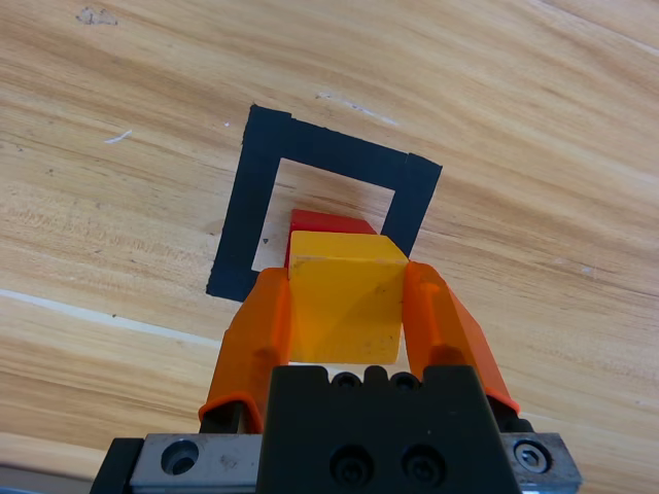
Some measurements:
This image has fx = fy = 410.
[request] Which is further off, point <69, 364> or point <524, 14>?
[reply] Probably point <69, 364>.
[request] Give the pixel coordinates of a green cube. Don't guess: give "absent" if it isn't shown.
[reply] absent
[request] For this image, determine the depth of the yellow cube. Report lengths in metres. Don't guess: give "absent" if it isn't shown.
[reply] I'd estimate 0.139 m.
